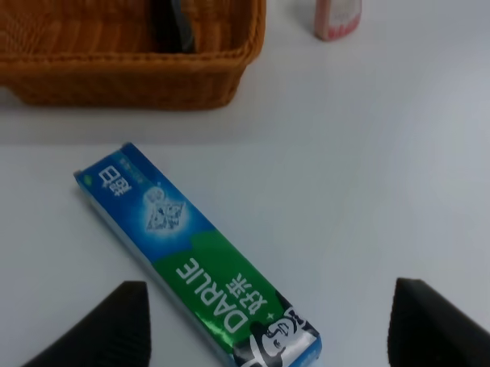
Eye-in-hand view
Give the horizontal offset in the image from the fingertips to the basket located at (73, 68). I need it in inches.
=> 6.4 inches left
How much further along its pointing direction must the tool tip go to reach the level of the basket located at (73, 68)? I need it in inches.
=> 13.3 inches
